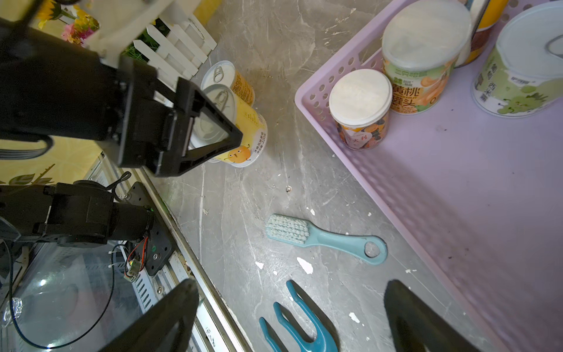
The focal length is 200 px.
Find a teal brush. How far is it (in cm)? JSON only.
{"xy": [296, 231], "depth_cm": 27.2}
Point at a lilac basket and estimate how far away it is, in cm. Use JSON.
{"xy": [462, 174], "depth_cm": 22.5}
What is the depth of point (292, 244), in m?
0.281
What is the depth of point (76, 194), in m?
0.294
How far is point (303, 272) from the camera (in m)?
0.267
